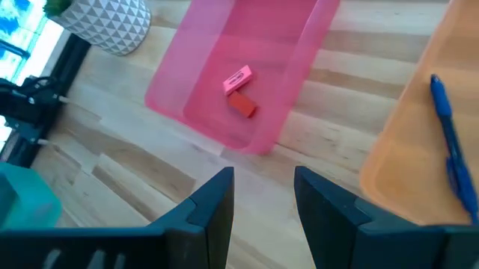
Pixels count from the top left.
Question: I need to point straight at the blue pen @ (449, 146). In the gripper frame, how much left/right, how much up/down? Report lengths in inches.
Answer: Right: 7.1in, then down: 1.3in

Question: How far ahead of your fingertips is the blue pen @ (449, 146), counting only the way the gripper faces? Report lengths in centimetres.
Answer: 11.1cm

